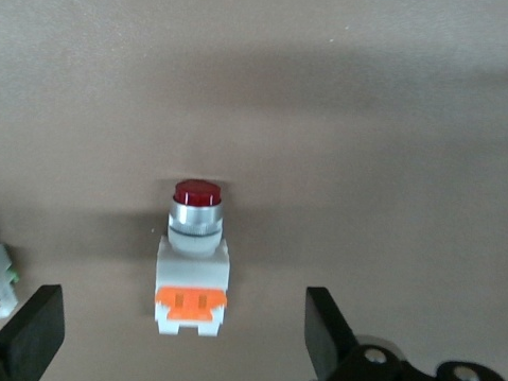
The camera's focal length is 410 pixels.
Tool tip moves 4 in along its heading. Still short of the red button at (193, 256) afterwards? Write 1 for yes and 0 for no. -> 0
